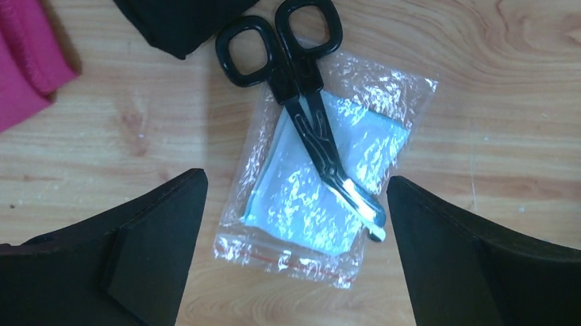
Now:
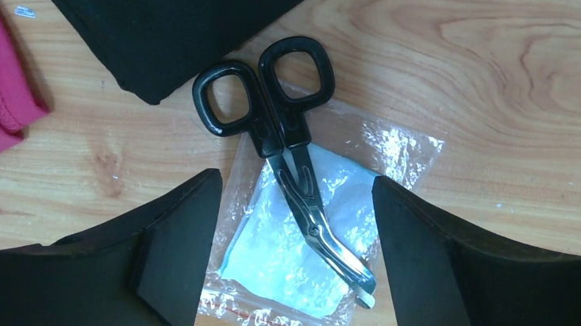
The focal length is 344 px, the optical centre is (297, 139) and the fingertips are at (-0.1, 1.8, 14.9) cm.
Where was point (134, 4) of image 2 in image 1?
out of view
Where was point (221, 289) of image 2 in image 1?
[244, 237]
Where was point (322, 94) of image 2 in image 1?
[331, 44]
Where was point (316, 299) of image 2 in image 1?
[333, 237]
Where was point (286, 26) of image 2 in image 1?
out of view
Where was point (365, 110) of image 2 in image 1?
[368, 57]
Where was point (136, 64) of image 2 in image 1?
[167, 17]
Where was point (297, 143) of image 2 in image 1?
[311, 89]
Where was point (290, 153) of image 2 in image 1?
[305, 99]
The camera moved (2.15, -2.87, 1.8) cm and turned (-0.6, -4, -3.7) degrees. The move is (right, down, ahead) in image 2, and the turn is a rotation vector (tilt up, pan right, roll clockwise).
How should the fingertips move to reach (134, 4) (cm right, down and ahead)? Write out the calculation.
Match in image 1: out of view, so can't triangulate
Depth ≈ 13.1 cm
Right of the camera = (x - centre x) × depth / focal length = (134 - 297) × 13.1 / 344 = -6.2 cm
Down from the camera = (y - centre y) × depth / focal length = (4 - 139) × 13.1 / 344 = -5.1 cm
From the fingertips = (right, down, depth) - fingertips = (-6.2, -5.1, 13.1) - (-0.1, 1.8, 14.9) = (-6.1, -6.9, -1.8) cm
Would closing now pinch that exact spot? no
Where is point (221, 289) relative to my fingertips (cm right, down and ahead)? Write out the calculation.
Match in image 1: (244, 237)
Lens distortion: small
With the camera's turn undone = (244, 237) rotated by (0.6, 4, 3.7) degrees = (262, 229)
Disparity in y = 229 - 289 = -60 px
Pixels from centre = 229 - 139 = 90 px
Depth = (focal length × move down - pixels from centre × move ahead) / disparity = (344 × (-2.87) - 90 × 1.8) / (-60) = (-987.28 - 162) / (-60) = -1149.28 / (-60) = 19.2 cm
Right of the camera = (x - centre x) × depth / focal length = (221 - 297) × 19.2 / 344 = -4.2 cm
Down from the camera = (y - centre y) × depth / focal length = (289 - 139) × 19.2 / 344 = 8.4 cm
From the fingertips = (right, down, depth) - fingertips = (-4.2, 8.4, 19.2) - (-0.1, 1.8, 14.9) = (-4.1, 6.6, 4.3) cm
Would closing now pinch that exact spot? no
